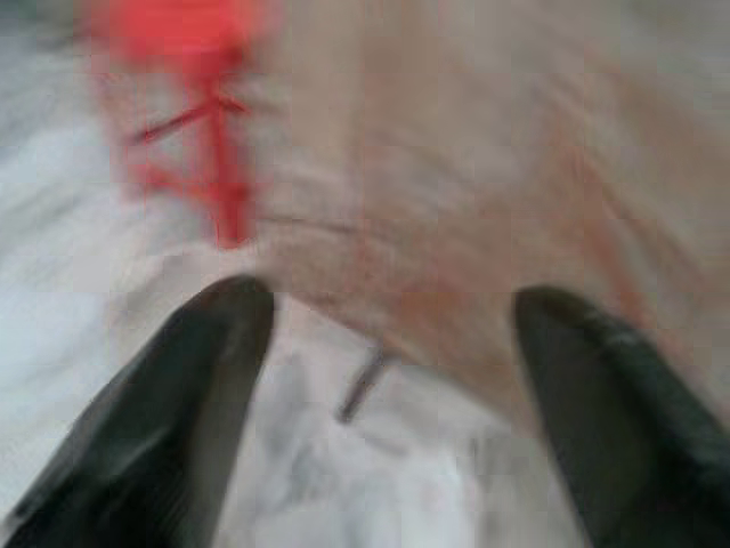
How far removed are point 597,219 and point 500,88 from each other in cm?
13.8

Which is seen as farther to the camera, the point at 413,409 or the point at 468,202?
the point at 413,409

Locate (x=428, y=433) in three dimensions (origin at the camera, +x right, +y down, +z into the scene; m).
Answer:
(0.113, 0.286, 0.782)

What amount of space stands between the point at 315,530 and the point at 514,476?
0.332 metres

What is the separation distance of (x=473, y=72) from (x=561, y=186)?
0.384ft

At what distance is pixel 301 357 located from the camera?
2.786ft

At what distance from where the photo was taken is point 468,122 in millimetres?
373

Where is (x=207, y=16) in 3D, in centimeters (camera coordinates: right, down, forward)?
(-26.8, -43.0, 79.7)

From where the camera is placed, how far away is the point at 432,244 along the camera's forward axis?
0.492 metres

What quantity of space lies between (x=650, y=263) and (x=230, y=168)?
0.776m

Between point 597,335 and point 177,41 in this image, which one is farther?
point 177,41

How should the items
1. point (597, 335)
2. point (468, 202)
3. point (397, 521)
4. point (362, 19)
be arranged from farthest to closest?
point (397, 521), point (468, 202), point (362, 19), point (597, 335)

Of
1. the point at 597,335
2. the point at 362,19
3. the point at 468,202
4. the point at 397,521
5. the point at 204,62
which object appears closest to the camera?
the point at 597,335

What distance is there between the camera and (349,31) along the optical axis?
0.365 m

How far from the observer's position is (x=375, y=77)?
15.07 inches

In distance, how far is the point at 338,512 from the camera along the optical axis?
721 millimetres

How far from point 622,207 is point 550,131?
86 millimetres

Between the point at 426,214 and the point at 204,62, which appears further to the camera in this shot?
the point at 204,62

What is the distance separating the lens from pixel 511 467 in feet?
2.483

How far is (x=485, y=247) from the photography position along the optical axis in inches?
18.11

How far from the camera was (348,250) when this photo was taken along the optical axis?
56.8cm

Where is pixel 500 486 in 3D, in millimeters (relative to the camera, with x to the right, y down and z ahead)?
(224, 359, 741)

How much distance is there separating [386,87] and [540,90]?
124mm
